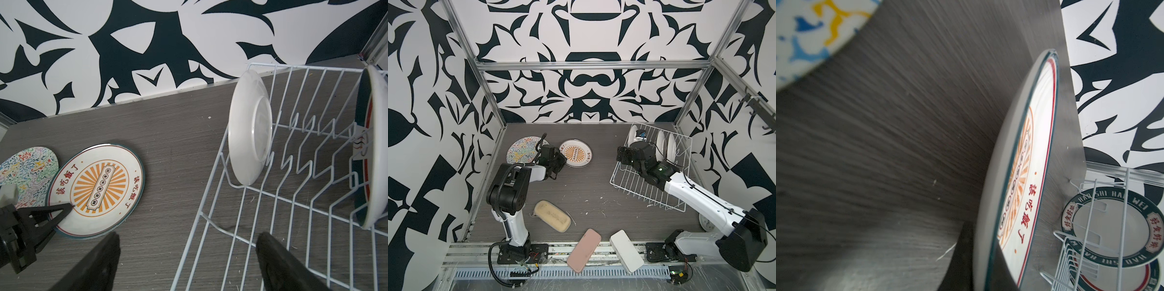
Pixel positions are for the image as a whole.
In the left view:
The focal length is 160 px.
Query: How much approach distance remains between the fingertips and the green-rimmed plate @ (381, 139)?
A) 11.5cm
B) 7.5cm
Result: B
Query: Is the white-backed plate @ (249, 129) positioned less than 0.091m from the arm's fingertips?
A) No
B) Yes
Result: A
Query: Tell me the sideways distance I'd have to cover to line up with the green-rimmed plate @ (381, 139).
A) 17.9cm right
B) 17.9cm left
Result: A
